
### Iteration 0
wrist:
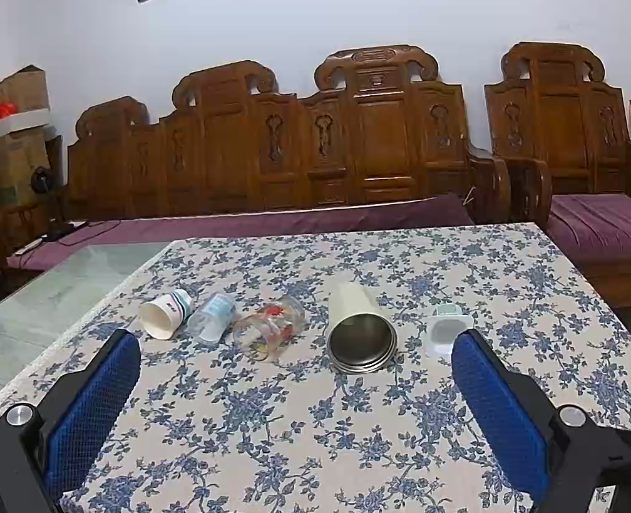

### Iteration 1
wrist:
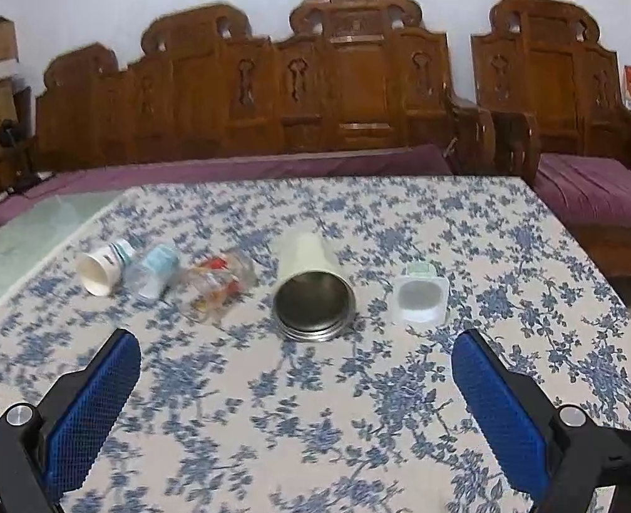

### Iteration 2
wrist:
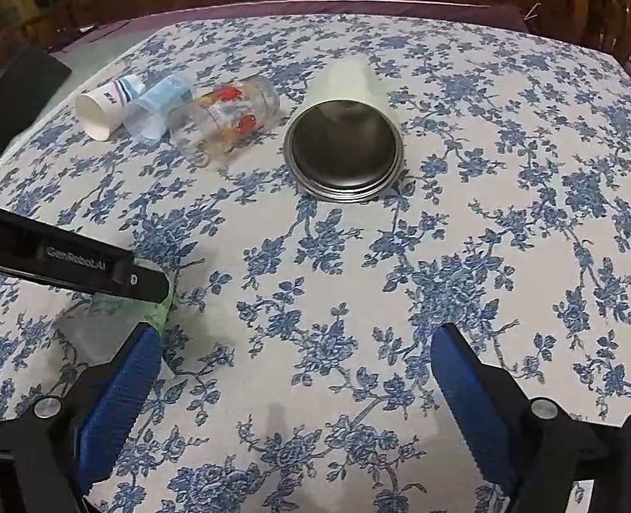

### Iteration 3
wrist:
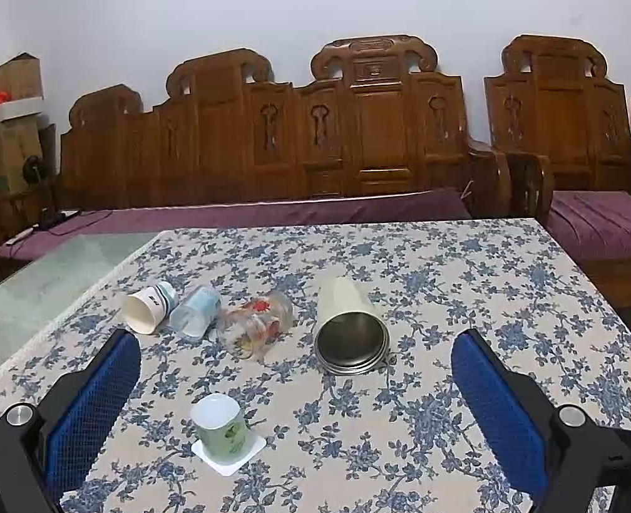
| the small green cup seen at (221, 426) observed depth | 0.33 m. |
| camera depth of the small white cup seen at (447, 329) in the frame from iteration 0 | 0.53 m. |
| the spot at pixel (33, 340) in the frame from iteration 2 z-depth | 0.25 m. |
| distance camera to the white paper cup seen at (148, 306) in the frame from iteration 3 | 0.56 m. |
